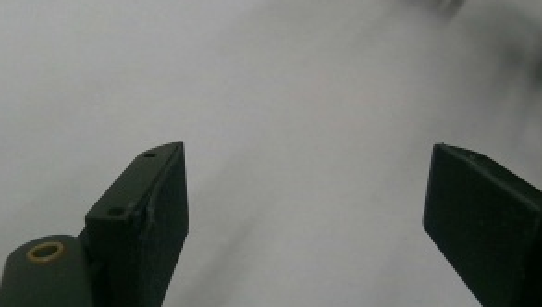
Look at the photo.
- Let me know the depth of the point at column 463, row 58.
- ~30.0 cm
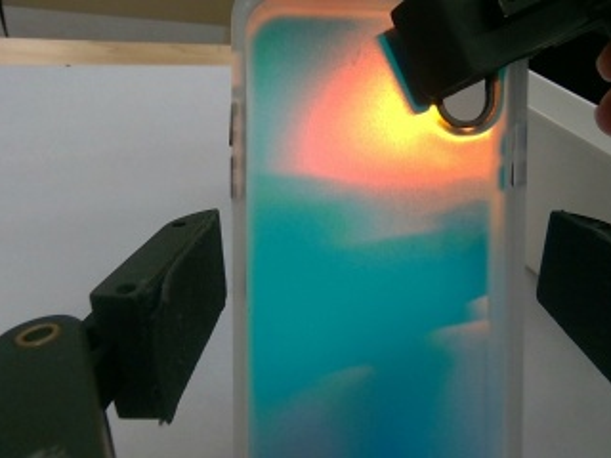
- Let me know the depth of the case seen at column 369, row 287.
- ~8.2 cm
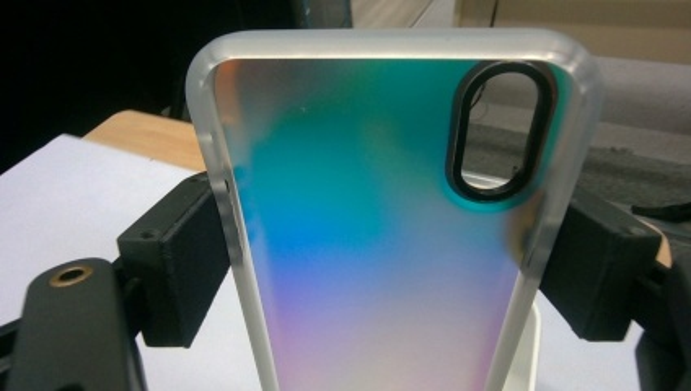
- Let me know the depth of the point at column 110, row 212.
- ~43.1 cm
